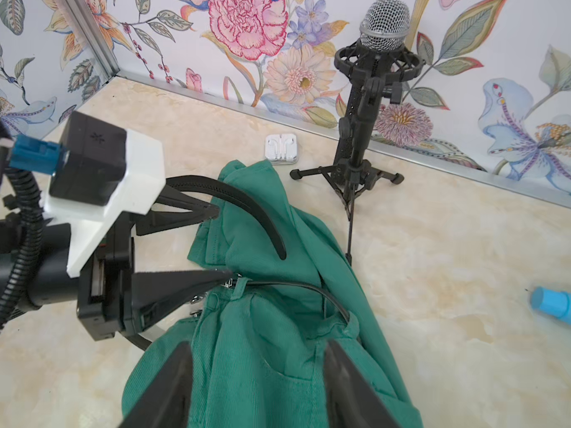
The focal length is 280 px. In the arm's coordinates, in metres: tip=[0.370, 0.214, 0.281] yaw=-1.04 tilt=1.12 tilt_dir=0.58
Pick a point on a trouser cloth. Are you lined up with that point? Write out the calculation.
Trouser cloth: pixel (256, 372)
Where the gripper would land, going straight down: (281, 404)
Gap right in the image ≈ -0.020 m
Gap up in the image ≈ 0.020 m
Image right, in the arm's axes = (cos(yaw), sin(yaw)) = (cos(-1.04), sin(-1.04)) = (0.506, -0.862)
Image up, in the arm's axes = (-sin(yaw), cos(yaw)) = (0.862, 0.506)
Move = gap right × image right + gap up × image up = -0.020 × (0.506, -0.862) + 0.020 × (0.862, 0.506) = (0.007, 0.027) m
Target = tip + move = (0.370, 0.214) + (0.007, 0.027) = (0.377, 0.241) m
Length of the move = √(0.007² + 0.027²) = 0.028 m
Lined up (within 0.02 m)? 0.028 ≥ 0.02, so no
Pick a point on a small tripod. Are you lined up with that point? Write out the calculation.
Small tripod: pixel (365, 126)
Where the gripper would land, going straight down: (281, 404)
Gap right in the image ≈ 0.102 m
Gap up in the image ≈ 0.224 m
Image right, in the arm's axes = (cos(yaw), sin(yaw)) = (cos(-1.04), sin(-1.04)) = (0.506, -0.862)
Image up, in the arm's axes = (-sin(yaw), cos(yaw)) = (0.862, 0.506)
Move = gap right × image right + gap up × image up = 0.102 × (0.506, -0.862) + 0.224 × (0.862, 0.506) = (0.245, 0.025) m
Target = tip + move = (0.370, 0.214) + (0.245, 0.025) = (0.615, 0.239) m
Length of the move = √(0.245² + 0.025²) = 0.246 m
Lined up (within 0.02 m)? 0.246 ≥ 0.02, so no
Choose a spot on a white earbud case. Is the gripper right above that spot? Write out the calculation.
White earbud case: pixel (281, 149)
Where the gripper would land, going straight down: (281, 404)
Gap right in the image ≈ 0.014 m
Gap up in the image ≈ 0.349 m
Image right, in the arm's axes = (cos(yaw), sin(yaw)) = (cos(-1.04), sin(-1.04)) = (0.506, -0.862)
Image up, in the arm's axes = (-sin(yaw), cos(yaw)) = (0.862, 0.506)
Move = gap right × image right + gap up × image up = 0.014 × (0.506, -0.862) + 0.349 × (0.862, 0.506) = (0.308, 0.165) m
Target = tip + move = (0.370, 0.214) + (0.308, 0.165) = (0.678, 0.379) m
Length of the move = √(0.308² + 0.165²) = 0.349 m
Lined up (within 0.02 m)? 0.349 ≥ 0.02, so no
